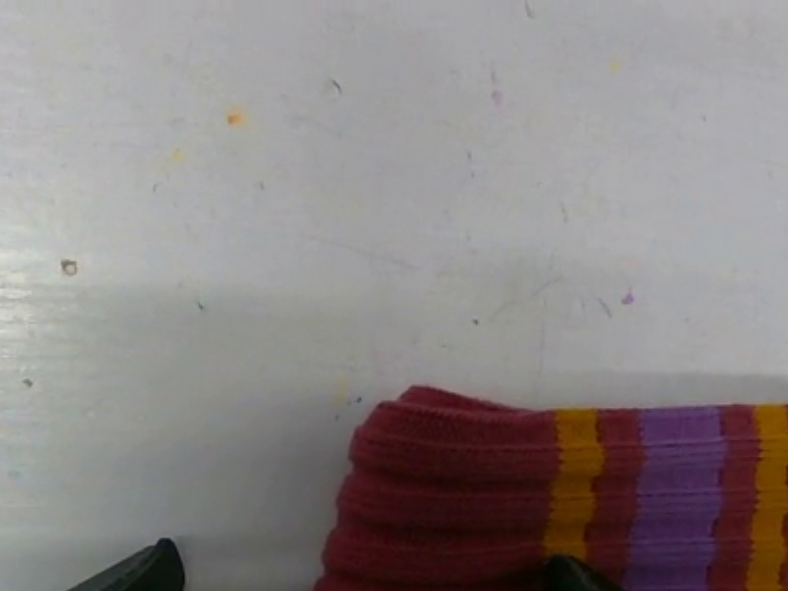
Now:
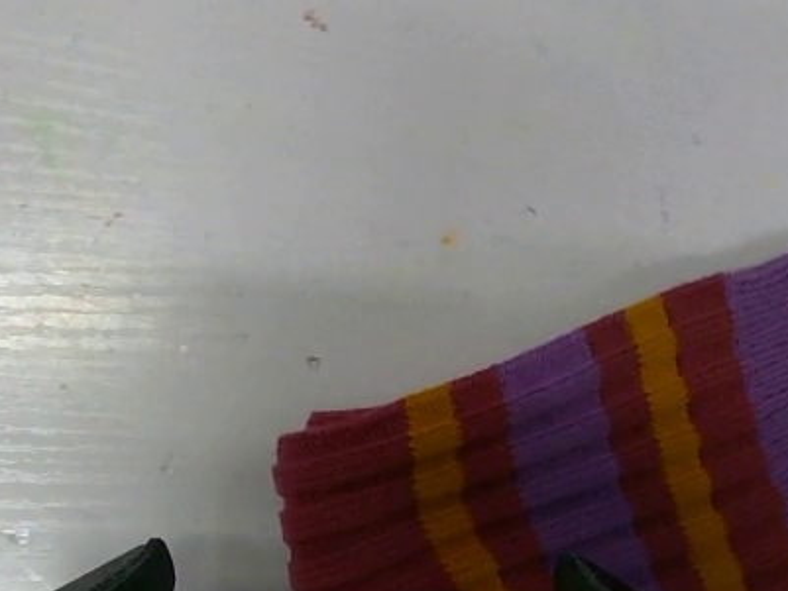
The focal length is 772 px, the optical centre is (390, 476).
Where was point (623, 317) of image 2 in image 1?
moved
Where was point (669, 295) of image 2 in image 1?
moved
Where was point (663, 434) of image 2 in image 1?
moved
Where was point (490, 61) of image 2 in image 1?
out of view
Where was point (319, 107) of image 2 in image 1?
out of view
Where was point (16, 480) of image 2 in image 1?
out of view
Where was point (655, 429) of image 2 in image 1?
moved
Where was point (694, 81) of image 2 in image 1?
out of view
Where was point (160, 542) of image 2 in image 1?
on the gripper
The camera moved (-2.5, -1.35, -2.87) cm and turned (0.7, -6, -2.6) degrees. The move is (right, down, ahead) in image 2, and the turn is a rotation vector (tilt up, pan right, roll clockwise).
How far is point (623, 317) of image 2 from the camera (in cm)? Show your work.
Match in image 1: it moved, so can't triangulate
Depth by eye ≈ 17.4 cm
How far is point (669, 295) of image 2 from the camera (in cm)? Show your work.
Match in image 1: it moved, so can't triangulate
Depth by eye ≈ 17.5 cm
